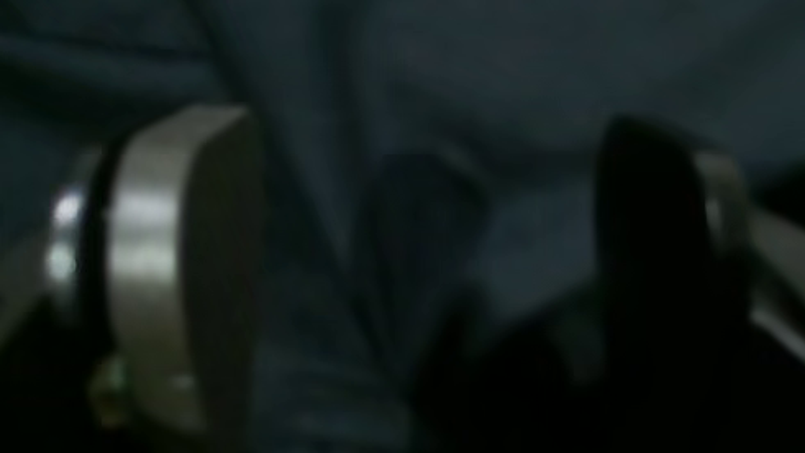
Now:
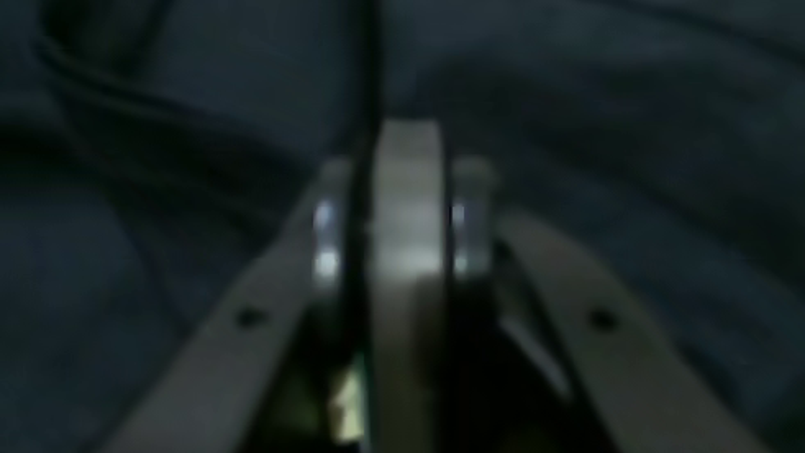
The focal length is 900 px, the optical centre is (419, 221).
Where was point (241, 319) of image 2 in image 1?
on the gripper
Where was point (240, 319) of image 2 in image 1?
on the gripper
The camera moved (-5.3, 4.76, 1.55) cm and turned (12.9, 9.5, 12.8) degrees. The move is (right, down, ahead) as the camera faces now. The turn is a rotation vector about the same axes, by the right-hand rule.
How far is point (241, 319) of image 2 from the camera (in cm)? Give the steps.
In image 1: it moves with the camera, so can't triangulate
Depth ≈ 8.7 cm
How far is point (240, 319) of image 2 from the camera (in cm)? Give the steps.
In image 1: it moves with the camera, so can't triangulate
Depth ≈ 8.7 cm
